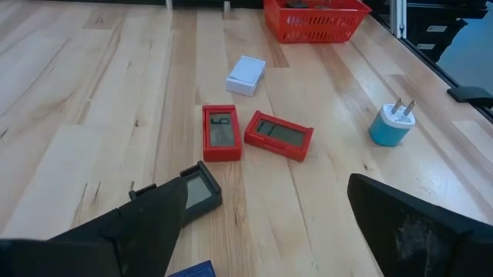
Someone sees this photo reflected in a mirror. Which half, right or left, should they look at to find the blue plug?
left
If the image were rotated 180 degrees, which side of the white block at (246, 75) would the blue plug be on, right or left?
left
